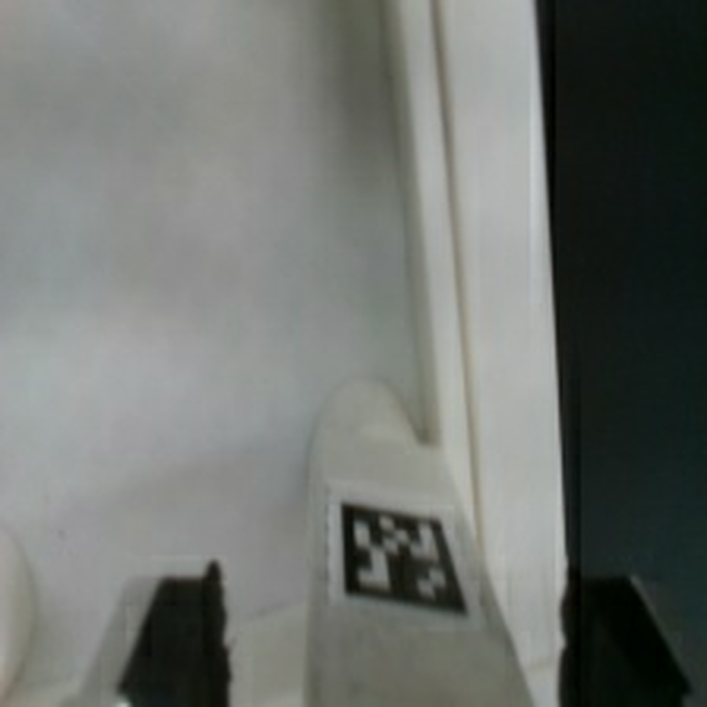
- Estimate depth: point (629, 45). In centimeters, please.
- 13.9 cm from the camera.
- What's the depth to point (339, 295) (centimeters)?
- The depth is 14.0 cm.
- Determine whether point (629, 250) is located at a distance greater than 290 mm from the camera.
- No
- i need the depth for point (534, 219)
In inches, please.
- I'd say 4.5 in.
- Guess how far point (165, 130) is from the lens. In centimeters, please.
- About 13.2 cm.
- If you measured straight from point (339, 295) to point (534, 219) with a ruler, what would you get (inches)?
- I get 2.1 in.
